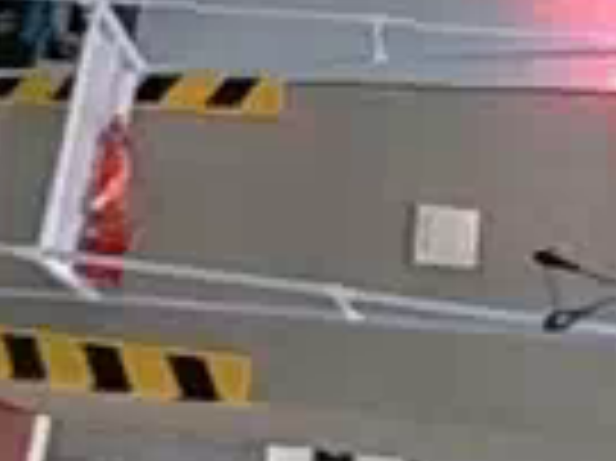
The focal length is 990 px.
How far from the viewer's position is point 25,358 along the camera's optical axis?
2090 mm

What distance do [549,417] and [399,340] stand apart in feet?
0.998

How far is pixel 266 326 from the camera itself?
2.014 m

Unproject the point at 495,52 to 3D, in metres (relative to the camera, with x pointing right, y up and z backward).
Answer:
(0.378, 0.367, -2.044)

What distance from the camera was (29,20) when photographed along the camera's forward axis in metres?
2.338

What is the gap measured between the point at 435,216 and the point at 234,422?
0.669m

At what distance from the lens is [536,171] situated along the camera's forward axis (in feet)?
6.721

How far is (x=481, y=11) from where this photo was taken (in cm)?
222.7

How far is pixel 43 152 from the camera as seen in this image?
7.284 ft

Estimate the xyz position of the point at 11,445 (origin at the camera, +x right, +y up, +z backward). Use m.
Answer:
(-0.845, -0.607, -2.799)

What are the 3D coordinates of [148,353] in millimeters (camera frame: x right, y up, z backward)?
(-332, -250, -2038)

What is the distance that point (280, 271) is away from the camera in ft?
6.736

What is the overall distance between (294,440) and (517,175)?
2.988ft

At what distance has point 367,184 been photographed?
6.860ft

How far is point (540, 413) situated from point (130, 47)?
1102 mm

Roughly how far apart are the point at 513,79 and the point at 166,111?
0.765m

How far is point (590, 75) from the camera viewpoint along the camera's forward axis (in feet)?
6.990

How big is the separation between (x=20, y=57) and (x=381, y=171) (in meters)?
0.951
